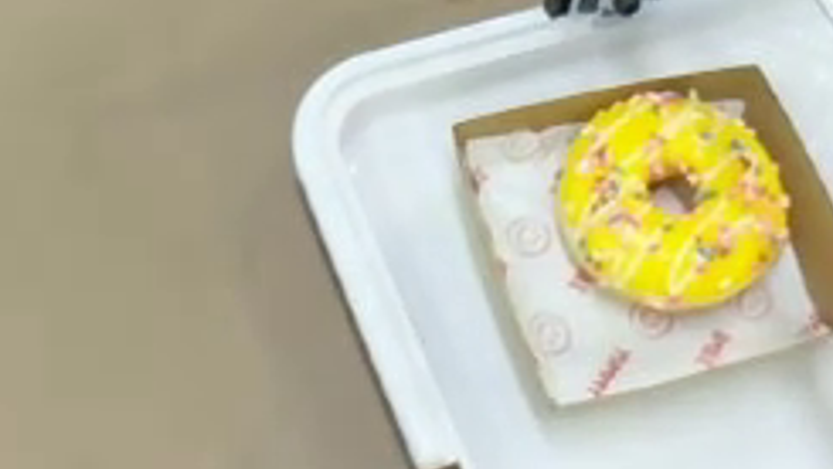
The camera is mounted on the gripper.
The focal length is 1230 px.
After a pan to centre the yellow donut that stops halfway, on which side of centre does the yellow donut remain, left or right?
[A] left
[B] right
-> [B] right
If this photo were printed on thin paper and viewed from the printed side, on which side would the yellow donut be: left or right?
[A] left
[B] right
-> [B] right
